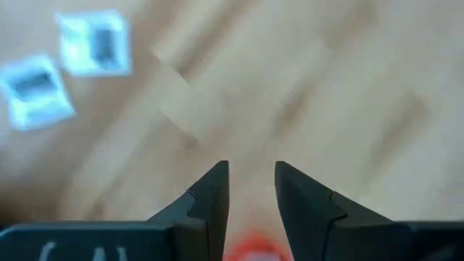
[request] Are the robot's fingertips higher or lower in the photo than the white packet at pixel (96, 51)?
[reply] Lower.
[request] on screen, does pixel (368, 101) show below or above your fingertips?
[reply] Above.
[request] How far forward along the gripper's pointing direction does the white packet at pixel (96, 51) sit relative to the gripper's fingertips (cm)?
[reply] 13.3 centimeters.
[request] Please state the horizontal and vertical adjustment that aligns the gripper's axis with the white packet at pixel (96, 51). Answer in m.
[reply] Left 0.139 meters / up 0.053 meters.
